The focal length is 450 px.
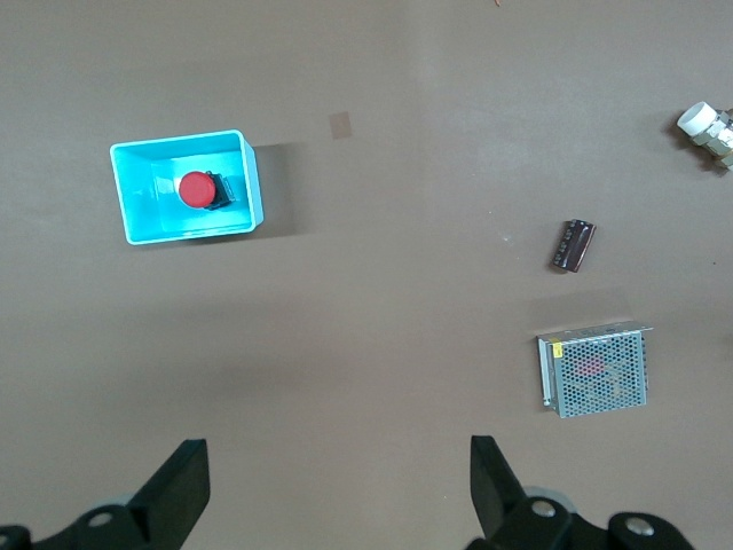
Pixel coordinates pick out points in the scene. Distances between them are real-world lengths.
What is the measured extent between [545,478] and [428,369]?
8.97 inches

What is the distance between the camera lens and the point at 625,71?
1.732 feet

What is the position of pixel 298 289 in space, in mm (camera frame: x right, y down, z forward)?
(-92, 12, 568)

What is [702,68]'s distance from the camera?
0.528m

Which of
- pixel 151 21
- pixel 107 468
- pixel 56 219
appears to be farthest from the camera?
pixel 107 468

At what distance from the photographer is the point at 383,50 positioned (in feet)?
1.721

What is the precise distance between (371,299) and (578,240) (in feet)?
0.868

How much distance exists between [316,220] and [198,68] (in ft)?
0.750

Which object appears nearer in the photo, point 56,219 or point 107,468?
point 56,219

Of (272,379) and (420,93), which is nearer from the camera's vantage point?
(420,93)

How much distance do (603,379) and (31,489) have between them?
0.780 metres

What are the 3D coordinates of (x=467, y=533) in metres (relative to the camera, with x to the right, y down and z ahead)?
(0.138, 0.357, 0.620)

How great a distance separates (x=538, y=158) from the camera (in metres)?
0.543

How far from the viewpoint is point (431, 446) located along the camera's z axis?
601 mm

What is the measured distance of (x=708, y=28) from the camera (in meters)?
0.521

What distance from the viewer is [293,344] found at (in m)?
0.579

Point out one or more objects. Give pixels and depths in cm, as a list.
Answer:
- bin (136, 219): 50.3 cm

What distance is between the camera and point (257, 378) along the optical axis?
58.6 centimetres
